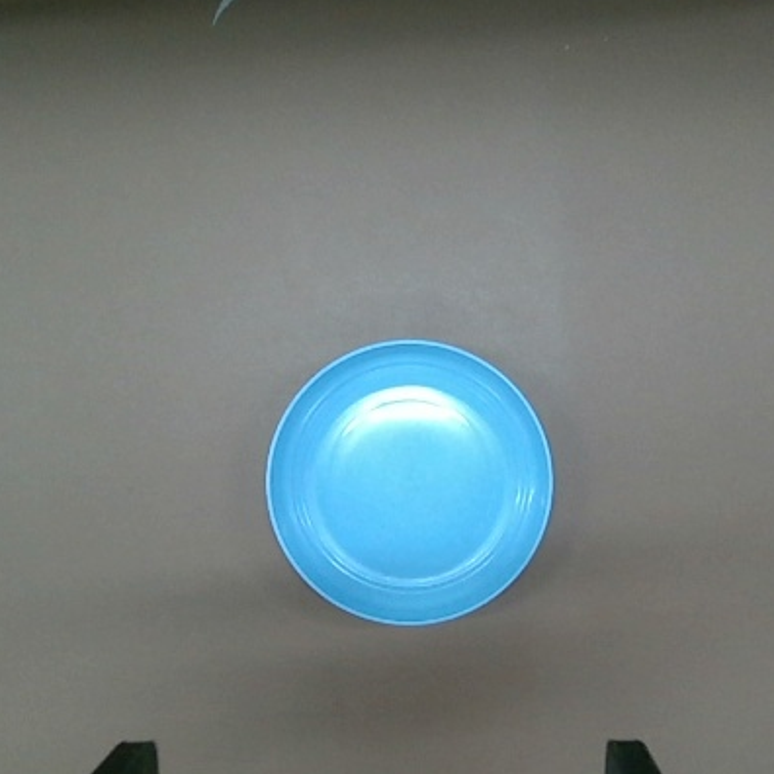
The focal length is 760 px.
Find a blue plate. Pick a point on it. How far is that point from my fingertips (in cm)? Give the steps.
Where the fingertips would meet: pixel (384, 758), depth ≈ 16.4 cm
Blue plate: pixel (411, 462), depth ≈ 53.9 cm
Forward = object depth − fingertip depth = 53.9 − 16.4 = 37.5 cm
Right of the fingertips ≈ -0.4 cm
Down from the fingertips ≈ -6.9 cm
Distance = √(forward² + right² + down²) = √(37.5² + (-0.4)² + (-6.9)²) = 38.1 cm
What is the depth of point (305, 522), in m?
0.534
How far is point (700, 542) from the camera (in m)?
0.555
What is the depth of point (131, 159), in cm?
52.5
